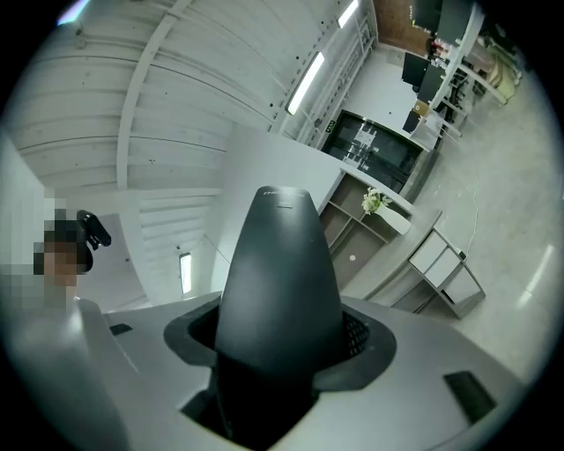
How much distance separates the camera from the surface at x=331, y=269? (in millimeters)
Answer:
86 millimeters.
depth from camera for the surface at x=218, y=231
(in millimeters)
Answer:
2065 millimeters.
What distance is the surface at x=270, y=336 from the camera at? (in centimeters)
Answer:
5.7 centimeters.
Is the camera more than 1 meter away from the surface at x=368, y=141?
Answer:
Yes.
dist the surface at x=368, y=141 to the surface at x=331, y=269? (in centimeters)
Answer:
400.3 centimeters.
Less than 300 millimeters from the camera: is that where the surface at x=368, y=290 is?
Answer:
No.
